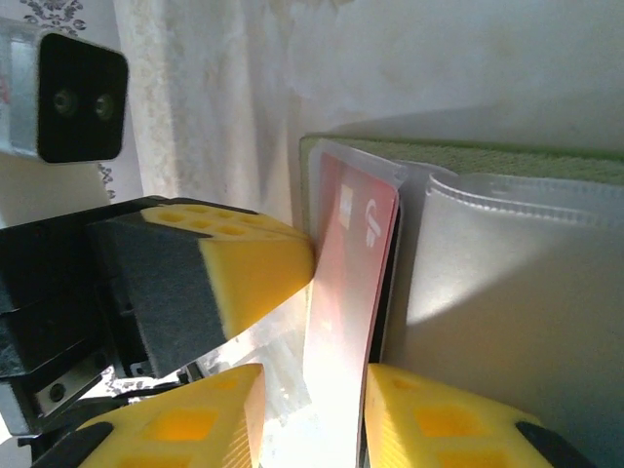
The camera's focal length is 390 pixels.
The depth of the point at (57, 278) is 12.4 cm.
Looking at the point at (407, 265) and the point at (423, 424), what sits nearer the lens is the point at (423, 424).
The distance between the lens and the point at (453, 128) is 8.5 cm.
Of the point at (399, 195) and the point at (590, 275), the one with the larger depth is the point at (399, 195).
The 3D distance between the point at (57, 278) and the point at (423, 424) comes to 11.9 cm.
The camera sees the point at (474, 141) at a depth of 8.2 cm.
